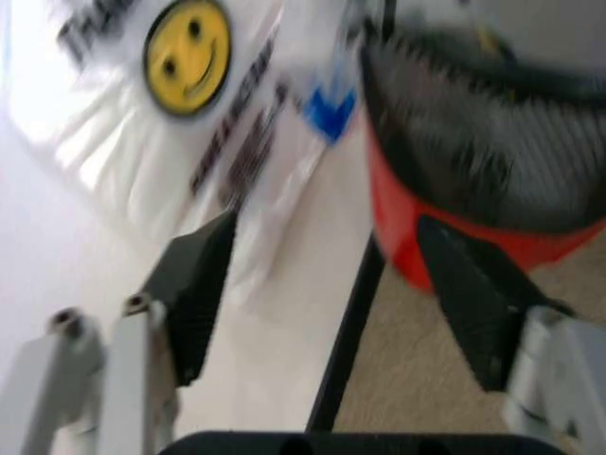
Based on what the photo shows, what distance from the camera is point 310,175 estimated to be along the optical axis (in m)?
0.44

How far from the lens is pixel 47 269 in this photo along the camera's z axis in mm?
309

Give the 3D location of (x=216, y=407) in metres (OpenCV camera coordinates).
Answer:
(-0.112, 0.177, 0.409)

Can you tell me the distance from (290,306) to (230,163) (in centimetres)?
18.7

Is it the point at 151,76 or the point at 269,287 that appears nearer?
the point at 151,76

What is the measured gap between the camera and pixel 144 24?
33.7 cm

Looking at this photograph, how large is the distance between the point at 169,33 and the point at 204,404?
0.34 m

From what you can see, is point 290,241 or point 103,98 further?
point 290,241

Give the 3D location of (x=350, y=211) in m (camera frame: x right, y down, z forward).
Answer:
(0.088, -0.024, 0.534)

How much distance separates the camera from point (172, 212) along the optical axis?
0.34 m

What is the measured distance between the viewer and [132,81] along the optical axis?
0.32m

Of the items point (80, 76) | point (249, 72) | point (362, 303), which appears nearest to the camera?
point (80, 76)

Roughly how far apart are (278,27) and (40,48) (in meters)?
0.26

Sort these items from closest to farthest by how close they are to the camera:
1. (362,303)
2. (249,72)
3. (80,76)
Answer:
(80,76), (249,72), (362,303)

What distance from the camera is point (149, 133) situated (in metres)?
0.33

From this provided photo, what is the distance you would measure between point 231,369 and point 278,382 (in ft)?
0.26

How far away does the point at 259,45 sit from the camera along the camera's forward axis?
0.40m

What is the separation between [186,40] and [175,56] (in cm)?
2.3

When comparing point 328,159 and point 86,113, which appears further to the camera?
point 328,159

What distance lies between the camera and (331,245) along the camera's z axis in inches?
20.19

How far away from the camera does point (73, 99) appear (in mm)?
294

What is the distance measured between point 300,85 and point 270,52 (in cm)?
5.3

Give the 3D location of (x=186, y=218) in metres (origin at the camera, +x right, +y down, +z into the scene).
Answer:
(-0.131, -0.010, 0.350)
